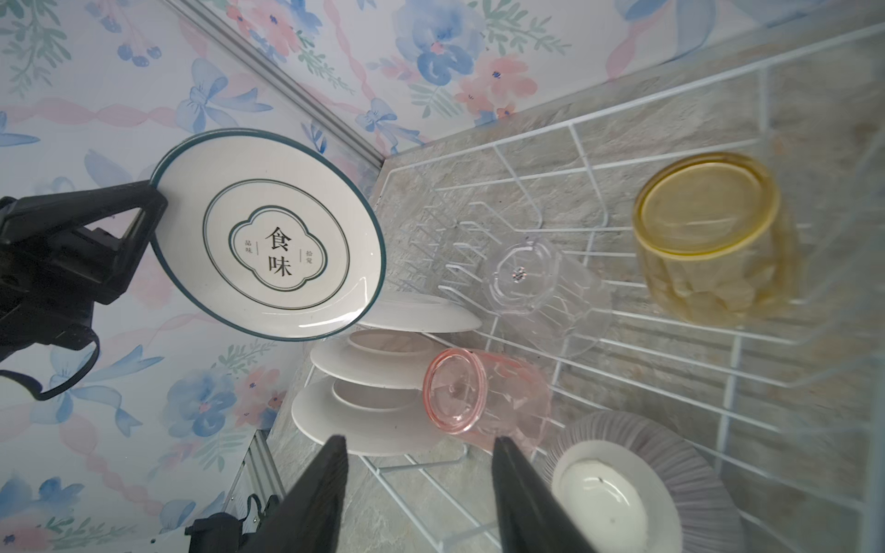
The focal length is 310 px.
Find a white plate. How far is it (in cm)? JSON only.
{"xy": [268, 243], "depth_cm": 25.2}
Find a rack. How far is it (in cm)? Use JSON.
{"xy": [754, 361], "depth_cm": 21.5}
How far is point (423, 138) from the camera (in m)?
0.71
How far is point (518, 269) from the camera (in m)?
0.25
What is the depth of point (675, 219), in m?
0.18
